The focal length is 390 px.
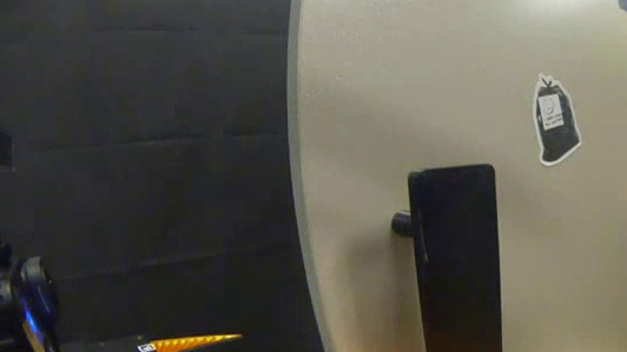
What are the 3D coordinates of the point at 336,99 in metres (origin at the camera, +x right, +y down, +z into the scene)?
(0.006, -0.026, 0.115)

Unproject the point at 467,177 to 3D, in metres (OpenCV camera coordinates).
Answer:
(0.044, 0.000, 0.103)

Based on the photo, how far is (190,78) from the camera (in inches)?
30.12

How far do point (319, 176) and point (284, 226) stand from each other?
75.6 centimetres

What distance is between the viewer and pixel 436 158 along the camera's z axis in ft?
0.423

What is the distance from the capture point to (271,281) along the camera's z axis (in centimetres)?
83.3

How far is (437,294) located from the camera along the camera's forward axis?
100 mm

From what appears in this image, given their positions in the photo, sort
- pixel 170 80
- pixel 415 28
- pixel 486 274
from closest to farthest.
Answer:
pixel 486 274 → pixel 415 28 → pixel 170 80

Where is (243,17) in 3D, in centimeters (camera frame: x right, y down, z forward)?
(-19.6, -40.1, 79.5)

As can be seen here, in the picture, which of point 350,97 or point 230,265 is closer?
point 350,97

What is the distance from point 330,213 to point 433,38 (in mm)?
83

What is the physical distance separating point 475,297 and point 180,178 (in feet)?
2.460

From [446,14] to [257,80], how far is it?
0.729 meters

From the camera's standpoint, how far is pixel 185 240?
0.773m

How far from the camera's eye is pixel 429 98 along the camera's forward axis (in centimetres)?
12.8

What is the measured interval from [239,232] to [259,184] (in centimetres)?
12.6

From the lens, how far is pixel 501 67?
0.459 ft

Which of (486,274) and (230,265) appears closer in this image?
(486,274)

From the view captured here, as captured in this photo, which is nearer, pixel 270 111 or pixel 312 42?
pixel 312 42

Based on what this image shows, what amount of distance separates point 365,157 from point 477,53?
0.237ft

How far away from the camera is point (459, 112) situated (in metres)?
0.133

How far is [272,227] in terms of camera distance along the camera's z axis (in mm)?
844

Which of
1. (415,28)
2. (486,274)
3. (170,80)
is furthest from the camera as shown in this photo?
(170,80)
